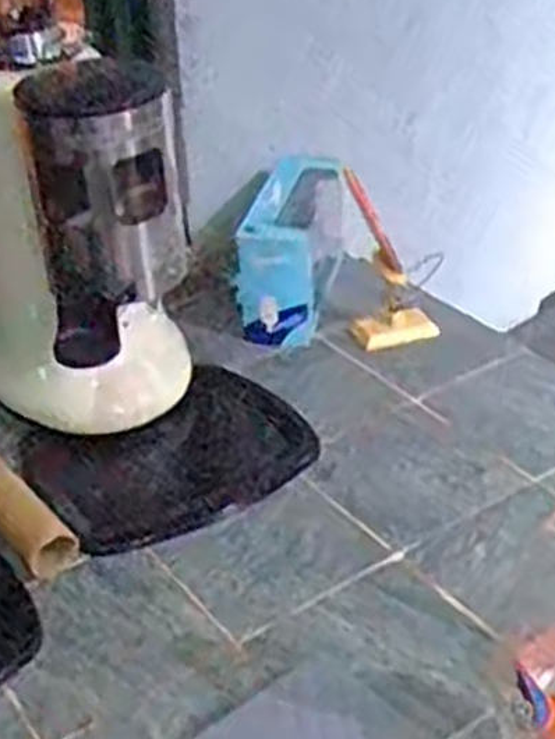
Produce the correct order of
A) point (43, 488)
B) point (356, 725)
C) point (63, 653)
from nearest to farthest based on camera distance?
1. point (356, 725)
2. point (63, 653)
3. point (43, 488)

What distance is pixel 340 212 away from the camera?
1316mm

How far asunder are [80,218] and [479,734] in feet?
1.621

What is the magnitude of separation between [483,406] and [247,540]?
28.3 centimetres

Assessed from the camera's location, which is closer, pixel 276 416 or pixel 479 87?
pixel 276 416

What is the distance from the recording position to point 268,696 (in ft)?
2.367

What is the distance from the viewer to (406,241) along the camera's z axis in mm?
1543

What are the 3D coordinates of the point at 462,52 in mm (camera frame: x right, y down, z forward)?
(245, -423, 1449)

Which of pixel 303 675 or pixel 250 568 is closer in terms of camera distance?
pixel 303 675

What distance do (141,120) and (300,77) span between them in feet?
1.796

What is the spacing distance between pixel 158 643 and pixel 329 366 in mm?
409

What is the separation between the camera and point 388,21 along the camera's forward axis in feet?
4.464

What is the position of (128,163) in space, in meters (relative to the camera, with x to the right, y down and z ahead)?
(-0.118, -0.163, 0.850)

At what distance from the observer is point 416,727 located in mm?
709

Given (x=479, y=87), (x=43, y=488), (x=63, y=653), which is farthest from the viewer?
(x=479, y=87)

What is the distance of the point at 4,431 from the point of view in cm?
100.3

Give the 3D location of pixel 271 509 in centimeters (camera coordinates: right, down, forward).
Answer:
(-0.6, 11.9, 92.7)

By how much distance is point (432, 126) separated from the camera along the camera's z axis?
1480mm

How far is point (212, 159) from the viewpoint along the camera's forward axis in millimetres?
1306

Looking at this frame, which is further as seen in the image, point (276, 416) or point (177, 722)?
point (276, 416)

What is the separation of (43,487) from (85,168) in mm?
308

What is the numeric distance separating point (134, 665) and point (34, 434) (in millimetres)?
306

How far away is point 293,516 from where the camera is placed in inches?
35.89
